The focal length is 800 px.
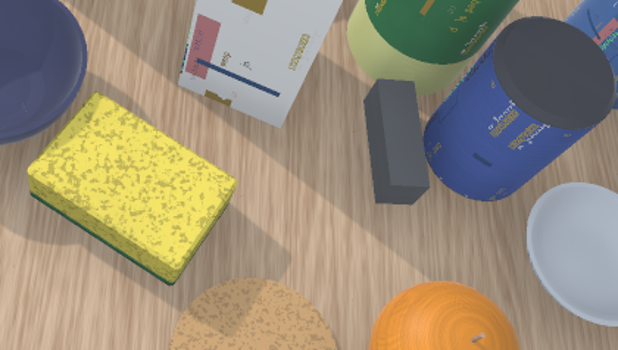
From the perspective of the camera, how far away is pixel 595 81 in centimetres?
45.6

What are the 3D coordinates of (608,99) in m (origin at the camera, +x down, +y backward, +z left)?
(-0.042, -0.453, -0.164)

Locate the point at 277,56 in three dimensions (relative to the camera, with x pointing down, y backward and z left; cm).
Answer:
(-6.8, -45.4, 1.8)

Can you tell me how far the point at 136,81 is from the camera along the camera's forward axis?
50.6cm

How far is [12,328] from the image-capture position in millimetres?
424

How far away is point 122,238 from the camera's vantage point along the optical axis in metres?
0.43

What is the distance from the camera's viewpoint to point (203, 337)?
44.6 centimetres

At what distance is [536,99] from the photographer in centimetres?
44.0

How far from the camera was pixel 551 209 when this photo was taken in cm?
53.3

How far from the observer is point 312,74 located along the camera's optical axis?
0.54 m

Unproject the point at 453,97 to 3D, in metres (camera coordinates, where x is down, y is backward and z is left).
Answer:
(-0.048, -0.499, -0.089)

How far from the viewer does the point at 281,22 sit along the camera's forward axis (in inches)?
16.82
